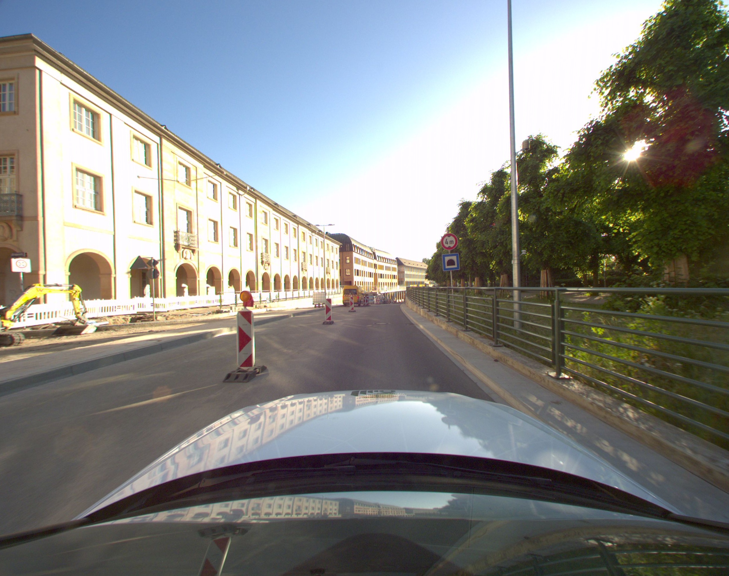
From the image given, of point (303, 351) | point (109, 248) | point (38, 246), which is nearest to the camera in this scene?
point (303, 351)

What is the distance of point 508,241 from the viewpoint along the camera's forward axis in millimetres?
15913

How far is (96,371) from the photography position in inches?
205

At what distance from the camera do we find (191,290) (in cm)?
2338

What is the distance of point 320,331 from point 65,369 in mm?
6457

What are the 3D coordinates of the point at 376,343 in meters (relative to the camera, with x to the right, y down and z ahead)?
(0.20, 1.61, 7.72)

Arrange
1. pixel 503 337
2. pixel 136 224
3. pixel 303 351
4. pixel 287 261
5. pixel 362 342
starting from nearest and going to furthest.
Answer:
1. pixel 503 337
2. pixel 303 351
3. pixel 362 342
4. pixel 136 224
5. pixel 287 261

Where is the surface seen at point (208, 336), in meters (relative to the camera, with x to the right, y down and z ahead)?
(-5.30, 1.63, 8.96)

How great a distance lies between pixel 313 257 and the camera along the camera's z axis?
55.1 metres

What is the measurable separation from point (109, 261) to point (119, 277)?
3.56 feet

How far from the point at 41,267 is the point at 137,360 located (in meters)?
12.9

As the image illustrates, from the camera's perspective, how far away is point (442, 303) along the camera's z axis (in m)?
12.3

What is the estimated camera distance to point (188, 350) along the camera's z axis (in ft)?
22.9

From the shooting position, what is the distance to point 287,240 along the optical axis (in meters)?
43.5

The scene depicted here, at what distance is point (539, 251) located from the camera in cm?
1640

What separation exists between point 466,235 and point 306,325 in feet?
55.0

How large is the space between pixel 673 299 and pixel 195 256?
28663 millimetres

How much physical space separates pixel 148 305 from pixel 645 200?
26476 mm

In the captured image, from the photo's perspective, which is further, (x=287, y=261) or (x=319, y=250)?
(x=319, y=250)

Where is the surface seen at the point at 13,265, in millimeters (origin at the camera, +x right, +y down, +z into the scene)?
(-15473, -876, 11835)

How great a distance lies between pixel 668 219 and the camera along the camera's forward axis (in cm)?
892

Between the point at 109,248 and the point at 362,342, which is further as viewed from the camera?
the point at 109,248

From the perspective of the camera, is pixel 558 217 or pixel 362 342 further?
pixel 558 217
